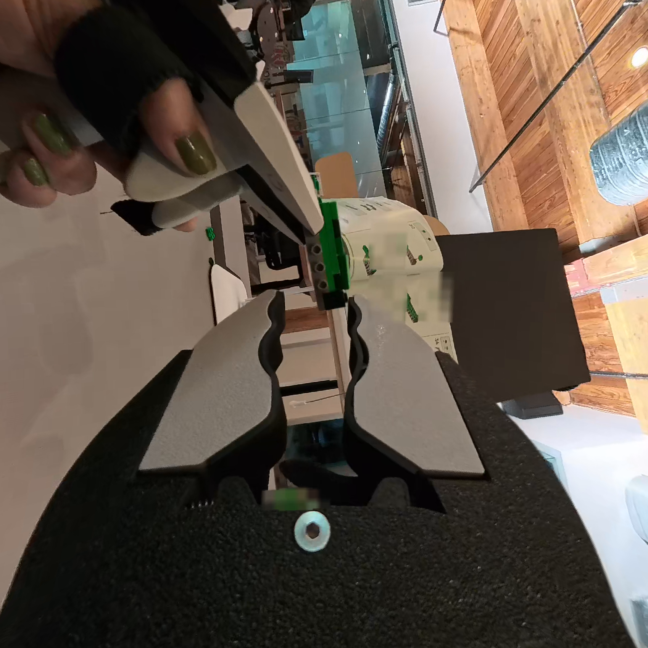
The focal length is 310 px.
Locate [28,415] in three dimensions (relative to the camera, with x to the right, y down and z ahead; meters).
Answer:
(-0.139, 0.043, 0.141)

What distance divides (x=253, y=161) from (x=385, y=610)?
0.129 m

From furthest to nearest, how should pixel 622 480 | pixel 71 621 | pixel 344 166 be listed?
1. pixel 622 480
2. pixel 344 166
3. pixel 71 621

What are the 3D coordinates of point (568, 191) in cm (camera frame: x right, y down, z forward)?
(213.2, -116.2, 272.6)

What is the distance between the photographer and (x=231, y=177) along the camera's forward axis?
0.453 feet

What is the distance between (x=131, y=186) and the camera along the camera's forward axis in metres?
0.104

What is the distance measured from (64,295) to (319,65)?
5.616 metres

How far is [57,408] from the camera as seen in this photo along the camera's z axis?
6.15 inches

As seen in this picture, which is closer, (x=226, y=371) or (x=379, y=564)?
(x=379, y=564)

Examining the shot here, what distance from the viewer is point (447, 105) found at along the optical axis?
411.8cm

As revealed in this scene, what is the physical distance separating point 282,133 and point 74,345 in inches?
6.46

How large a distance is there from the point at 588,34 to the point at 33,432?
4403 mm

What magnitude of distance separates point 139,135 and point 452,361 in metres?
0.123

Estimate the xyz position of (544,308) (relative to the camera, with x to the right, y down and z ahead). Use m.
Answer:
(0.388, -0.029, 0.553)

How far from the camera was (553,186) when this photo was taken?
3.376 metres

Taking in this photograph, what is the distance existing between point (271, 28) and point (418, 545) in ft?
2.406

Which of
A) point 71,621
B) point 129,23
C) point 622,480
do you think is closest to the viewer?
point 71,621

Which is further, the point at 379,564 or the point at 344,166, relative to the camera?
the point at 344,166

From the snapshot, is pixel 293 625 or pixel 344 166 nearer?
pixel 293 625

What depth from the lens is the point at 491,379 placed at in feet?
1.665

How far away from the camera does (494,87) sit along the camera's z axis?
4026 mm

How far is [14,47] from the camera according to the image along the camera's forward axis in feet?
0.258

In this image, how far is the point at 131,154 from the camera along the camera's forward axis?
0.101 metres
